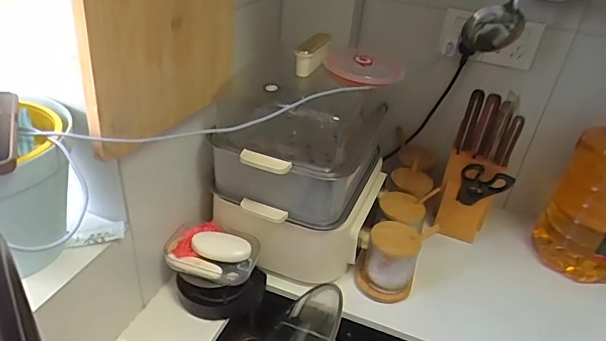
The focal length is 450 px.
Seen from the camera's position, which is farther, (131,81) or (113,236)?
(113,236)

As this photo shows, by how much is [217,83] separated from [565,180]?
0.625 meters

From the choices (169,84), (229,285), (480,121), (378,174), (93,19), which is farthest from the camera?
(378,174)

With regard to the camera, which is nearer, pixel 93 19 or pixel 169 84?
pixel 93 19

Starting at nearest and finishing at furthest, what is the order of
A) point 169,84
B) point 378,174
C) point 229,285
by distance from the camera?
1. point 169,84
2. point 229,285
3. point 378,174

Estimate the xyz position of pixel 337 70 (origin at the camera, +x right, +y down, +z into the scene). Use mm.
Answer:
(53, -151, 679)

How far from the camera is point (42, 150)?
0.452m

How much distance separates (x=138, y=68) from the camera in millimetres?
500

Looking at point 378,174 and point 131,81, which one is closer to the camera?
point 131,81

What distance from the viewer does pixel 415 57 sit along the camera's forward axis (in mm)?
1141

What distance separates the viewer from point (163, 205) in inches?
28.36

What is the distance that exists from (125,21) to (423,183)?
0.609 m

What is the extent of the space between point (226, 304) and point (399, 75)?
17.04 inches

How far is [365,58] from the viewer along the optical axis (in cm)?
72.1

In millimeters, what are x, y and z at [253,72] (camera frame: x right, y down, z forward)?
(-80, -158, 724)

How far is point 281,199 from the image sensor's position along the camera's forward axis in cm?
69.5

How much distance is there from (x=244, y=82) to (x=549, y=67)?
21.84 inches

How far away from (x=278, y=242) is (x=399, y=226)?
0.663 feet

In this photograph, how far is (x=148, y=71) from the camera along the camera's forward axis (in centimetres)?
51.9

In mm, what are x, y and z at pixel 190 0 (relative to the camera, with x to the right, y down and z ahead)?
(-141, -212, 559)

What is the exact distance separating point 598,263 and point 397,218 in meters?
0.373

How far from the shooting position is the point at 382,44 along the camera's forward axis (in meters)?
1.061

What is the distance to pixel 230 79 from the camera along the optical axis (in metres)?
0.699
